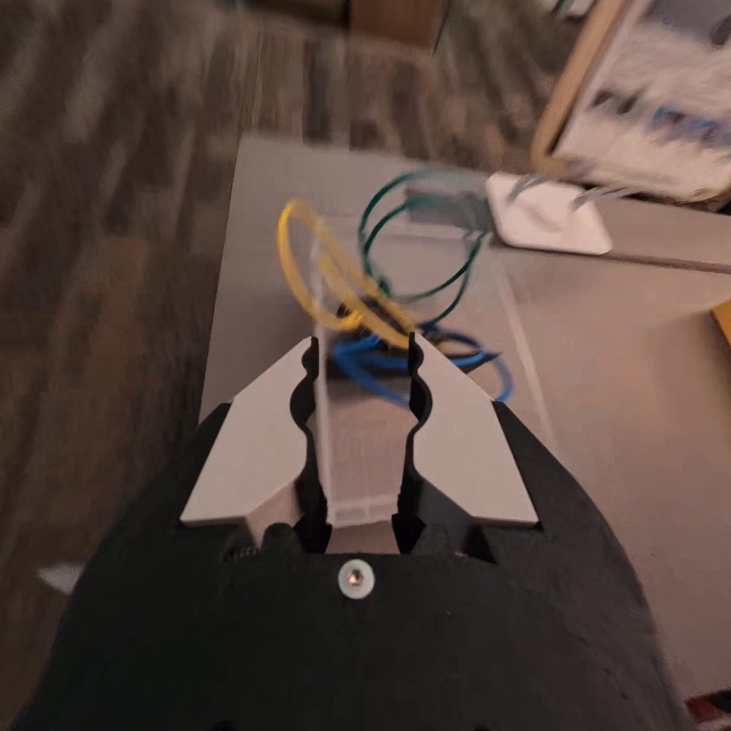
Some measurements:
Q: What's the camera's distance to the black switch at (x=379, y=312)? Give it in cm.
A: 33.4
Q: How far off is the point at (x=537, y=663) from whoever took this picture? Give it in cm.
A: 4.1
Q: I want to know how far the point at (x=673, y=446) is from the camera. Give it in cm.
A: 43.1
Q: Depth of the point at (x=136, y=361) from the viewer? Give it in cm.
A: 103.8
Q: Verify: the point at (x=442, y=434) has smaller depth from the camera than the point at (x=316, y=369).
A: yes
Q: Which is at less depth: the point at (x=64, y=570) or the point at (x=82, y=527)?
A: point at (x=64, y=570)
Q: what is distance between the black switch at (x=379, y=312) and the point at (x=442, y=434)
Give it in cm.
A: 26.4
